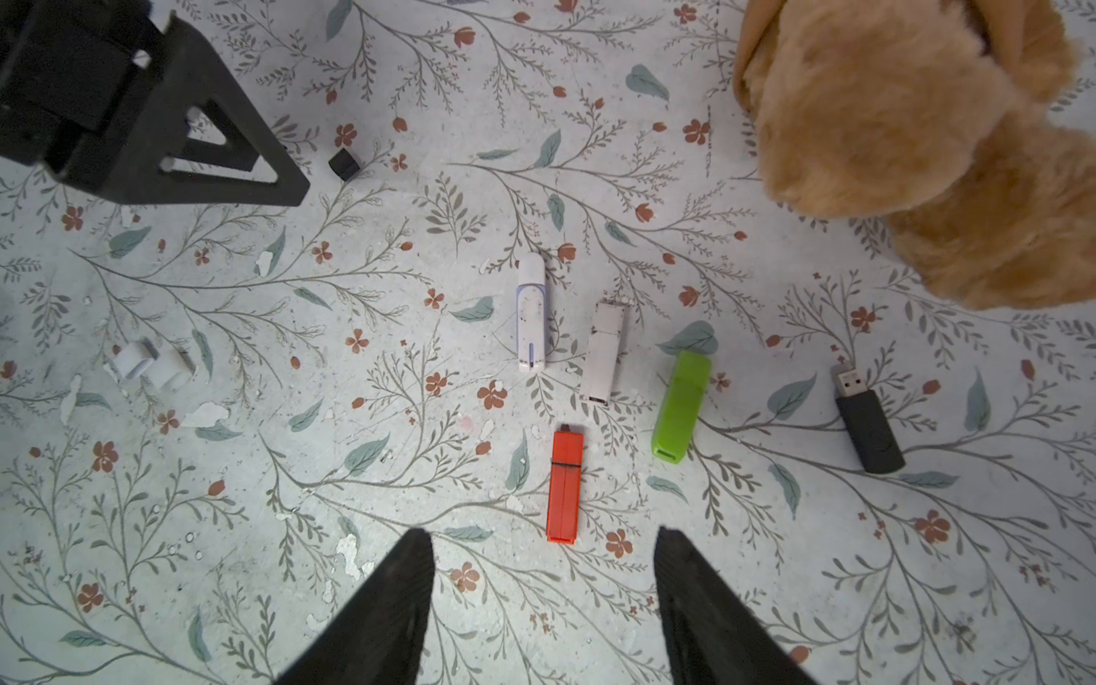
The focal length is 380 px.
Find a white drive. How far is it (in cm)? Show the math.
Position in the image: (606, 351)
Endpoints: (594, 401), (612, 304)
Apparent size = sqrt((612 - 594)^2 + (401 - 304)^2) = 99 px
True size ≈ 5.4 cm
Depth = focal length * true size / apparent size = 380 * 5.4 / 99 = 20.7 cm
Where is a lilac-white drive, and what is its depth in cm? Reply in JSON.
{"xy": [531, 312], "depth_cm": 22.6}
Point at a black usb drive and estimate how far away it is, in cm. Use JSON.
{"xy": [870, 427], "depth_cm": 20.3}
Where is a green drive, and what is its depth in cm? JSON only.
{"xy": [682, 404], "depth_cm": 21.2}
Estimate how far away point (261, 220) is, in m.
0.261
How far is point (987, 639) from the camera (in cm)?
19.1
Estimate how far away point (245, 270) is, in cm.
25.7
